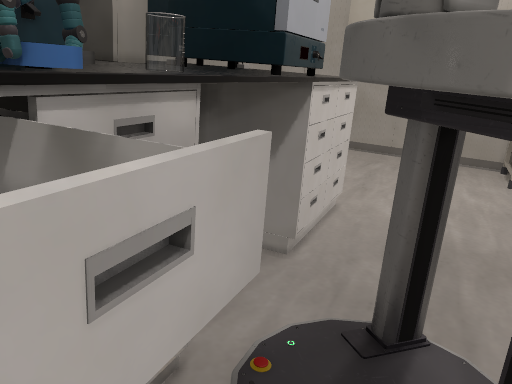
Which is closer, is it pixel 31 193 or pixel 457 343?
pixel 31 193

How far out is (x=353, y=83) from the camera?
263.0 centimetres

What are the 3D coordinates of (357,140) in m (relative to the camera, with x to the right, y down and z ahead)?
(1.190, -0.604, 5.056)

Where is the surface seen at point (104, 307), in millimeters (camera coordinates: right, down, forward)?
(-98, 75, 278)

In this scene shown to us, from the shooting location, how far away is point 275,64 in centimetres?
155.8

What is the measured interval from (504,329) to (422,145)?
111.8 cm

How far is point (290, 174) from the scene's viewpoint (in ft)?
6.599

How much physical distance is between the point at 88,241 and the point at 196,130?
834mm

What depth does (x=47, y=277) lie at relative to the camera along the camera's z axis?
23.2cm

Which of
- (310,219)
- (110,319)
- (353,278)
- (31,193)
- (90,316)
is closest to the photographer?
(31,193)

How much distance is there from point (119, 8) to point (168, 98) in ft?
2.754

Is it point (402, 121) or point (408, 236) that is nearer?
point (408, 236)

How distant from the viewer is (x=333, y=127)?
7.764 feet

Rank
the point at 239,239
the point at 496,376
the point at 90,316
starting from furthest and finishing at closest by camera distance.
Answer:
the point at 496,376
the point at 239,239
the point at 90,316

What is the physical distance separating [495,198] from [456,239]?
1246 millimetres

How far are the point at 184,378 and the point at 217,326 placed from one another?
0.275 metres

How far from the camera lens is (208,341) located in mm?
1417

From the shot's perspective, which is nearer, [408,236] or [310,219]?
[408,236]

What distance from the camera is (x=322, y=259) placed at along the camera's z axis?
2.097m

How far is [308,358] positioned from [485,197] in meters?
3.047

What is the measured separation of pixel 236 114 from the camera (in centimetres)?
205.4

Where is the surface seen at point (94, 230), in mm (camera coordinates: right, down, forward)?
(-97, 23, 258)

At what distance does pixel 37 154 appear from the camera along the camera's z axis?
0.623 m
